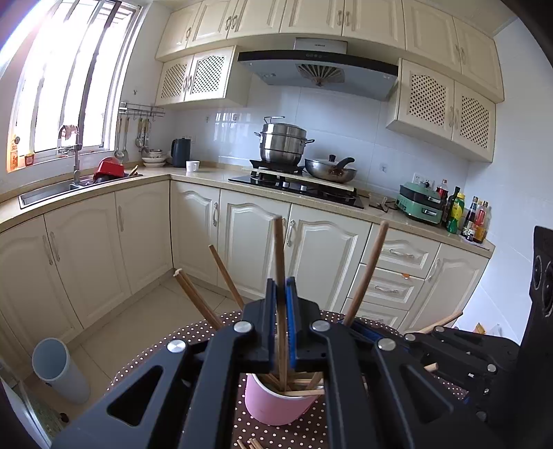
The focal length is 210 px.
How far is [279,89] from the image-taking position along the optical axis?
1.36 m

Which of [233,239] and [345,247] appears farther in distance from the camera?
[233,239]

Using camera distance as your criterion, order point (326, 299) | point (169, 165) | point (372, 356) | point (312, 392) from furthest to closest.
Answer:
point (169, 165) > point (326, 299) > point (312, 392) > point (372, 356)

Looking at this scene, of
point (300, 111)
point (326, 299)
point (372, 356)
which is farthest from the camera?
point (300, 111)

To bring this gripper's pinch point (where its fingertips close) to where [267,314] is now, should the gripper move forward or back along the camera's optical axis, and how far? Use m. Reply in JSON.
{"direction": "back", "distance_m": 0.044}

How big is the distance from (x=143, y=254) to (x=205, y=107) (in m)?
1.28

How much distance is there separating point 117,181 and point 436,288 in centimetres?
182.5

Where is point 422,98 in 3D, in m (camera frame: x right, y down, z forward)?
(0.832, -0.773, 0.838)

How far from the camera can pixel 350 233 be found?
97.9 cm

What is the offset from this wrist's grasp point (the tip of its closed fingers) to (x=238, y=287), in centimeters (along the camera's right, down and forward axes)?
(-25.2, 31.8, 118.1)

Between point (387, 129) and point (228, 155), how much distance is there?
49.52 inches

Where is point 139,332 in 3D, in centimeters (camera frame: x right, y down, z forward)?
(-76.3, 55.1, 89.3)

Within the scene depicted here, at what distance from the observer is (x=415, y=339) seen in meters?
0.10

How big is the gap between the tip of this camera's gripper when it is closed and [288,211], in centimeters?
92.5

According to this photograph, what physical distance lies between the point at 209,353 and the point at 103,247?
3.753 ft

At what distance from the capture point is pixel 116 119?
3.520ft

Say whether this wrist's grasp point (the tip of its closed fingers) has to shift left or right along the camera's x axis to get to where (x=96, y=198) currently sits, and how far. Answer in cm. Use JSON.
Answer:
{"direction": "left", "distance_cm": 85.0}

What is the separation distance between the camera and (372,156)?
4.316 ft

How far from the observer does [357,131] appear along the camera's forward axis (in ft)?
4.25

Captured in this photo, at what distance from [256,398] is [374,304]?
3.542 ft

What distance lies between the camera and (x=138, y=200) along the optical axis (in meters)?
1.00

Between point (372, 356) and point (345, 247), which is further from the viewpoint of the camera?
point (345, 247)

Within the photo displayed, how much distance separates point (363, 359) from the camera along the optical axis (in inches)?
2.61

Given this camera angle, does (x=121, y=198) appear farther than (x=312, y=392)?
Yes

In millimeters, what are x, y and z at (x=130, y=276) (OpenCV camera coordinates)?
(-886, 268, 1034)

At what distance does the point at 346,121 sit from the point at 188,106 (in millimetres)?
1278

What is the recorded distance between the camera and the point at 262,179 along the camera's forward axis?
123.8cm
